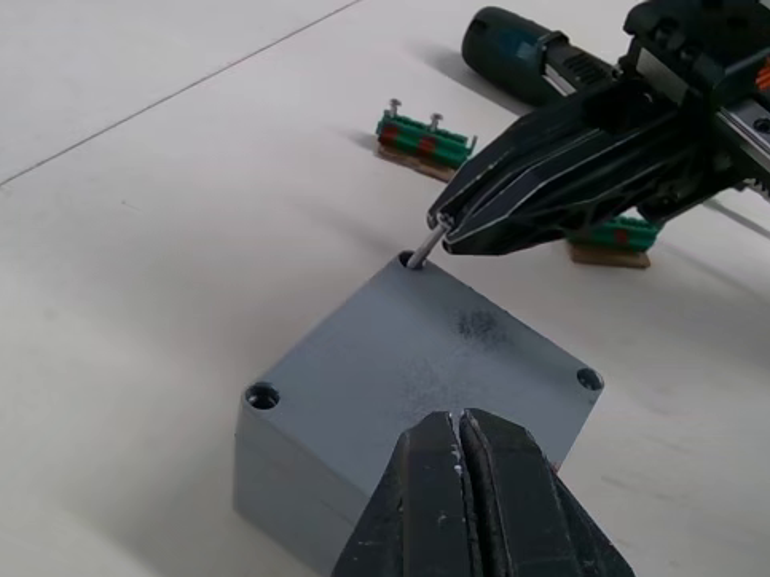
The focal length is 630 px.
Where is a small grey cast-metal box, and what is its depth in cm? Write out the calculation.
Pixel: (416, 343)
Opposite edges: (277, 539), (518, 321)
Size in the image = sqrt((518 - 277)^2 + (539 - 321)^2) = 325 px
True size ≈ 9.5 cm
Distance from the camera = focal length * true size / size in the image = 630 * 9.5 / 325 = 18.4 cm
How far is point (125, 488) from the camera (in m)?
0.183
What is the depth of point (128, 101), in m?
0.294
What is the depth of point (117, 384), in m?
0.203
